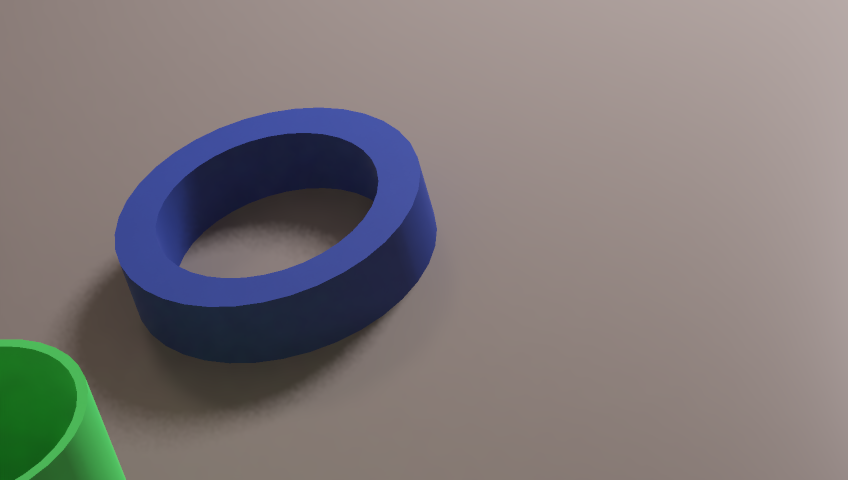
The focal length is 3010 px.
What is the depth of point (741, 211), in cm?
97.0
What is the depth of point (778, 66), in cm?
102.7
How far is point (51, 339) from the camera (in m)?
1.002
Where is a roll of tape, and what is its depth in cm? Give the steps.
Pixel: (295, 293)
Edges: (130, 289), (424, 182)
Span in pixels = √((424 - 130)² + (289 - 182)²) = 313 px
Actual span ≈ 10.2 cm
Depth = focal length · actual span / span in pixels = 3010 · 10.2 / 313 = 98.1 cm
